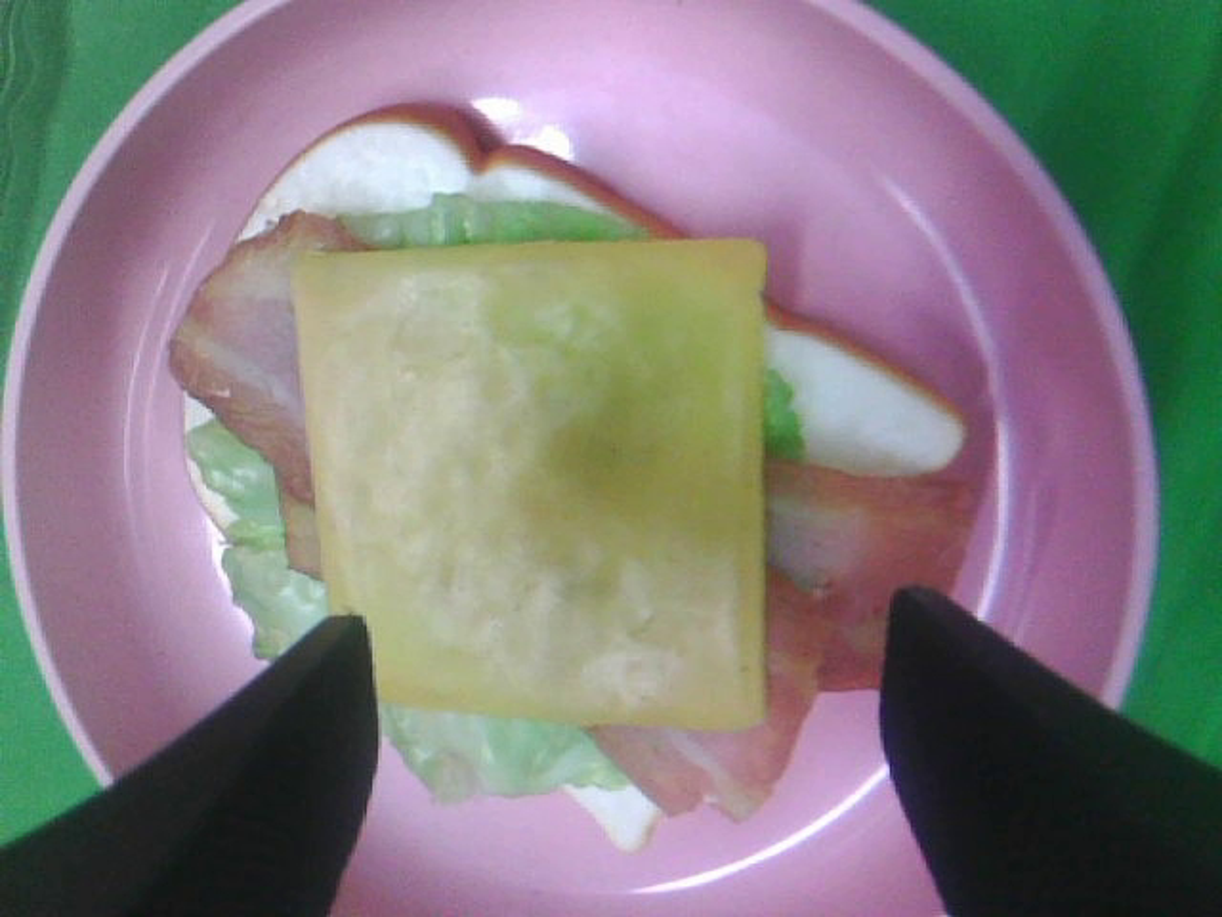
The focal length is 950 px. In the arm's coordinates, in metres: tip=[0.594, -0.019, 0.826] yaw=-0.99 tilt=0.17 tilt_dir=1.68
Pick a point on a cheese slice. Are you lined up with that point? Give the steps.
Cheese slice: pixel (537, 425)
Where the gripper would land: (648, 528)
Error right in the image ≈ -0.020 m
Error up in the image ≈ 0.017 m
Image right, in the arm's axes = (cos(yaw), sin(yaw)) = (cos(-0.99), sin(-0.99)) = (0.549, -0.836)
Image up, in the arm's axes = (-sin(yaw), cos(yaw)) = (0.836, 0.549)
Move = error right * image right + error up * image up = -0.020 * (0.549, -0.836) + 0.017 * (0.836, 0.549) = (0.003, 0.026) m
Target = tip + move = (0.594, -0.019) + (0.003, 0.026) = (0.597, 0.007) m
Length of the move = sqrt(0.003^2 + 0.026^2) = 0.026 m
Lined up (within 0.02 m)? 0.026 >= 0.02, so no
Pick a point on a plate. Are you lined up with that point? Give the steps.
Plate: pixel (795, 125)
Where the gripper would land: (648, 528)
Error right in the image ≈ 0.022 m
Error up in the image ≈ 0.068 m
Image right, in the arm's axes = (cos(yaw), sin(yaw)) = (cos(-0.99), sin(-0.99)) = (0.549, -0.836)
Image up, in the arm's axes = (-sin(yaw), cos(yaw)) = (0.836, 0.549)
Move = error right * image right + error up * image up = 0.022 * (0.549, -0.836) + 0.068 * (0.836, 0.549) = (0.069, 0.019) m
Target = tip + move = (0.594, -0.019) + (0.069, 0.019) = (0.663, 0.000) m
Length of the move = sqrt(0.069^2 + 0.019^2) = 0.072 m
Lined up (within 0.02 m)? 0.072 >= 0.02, so no
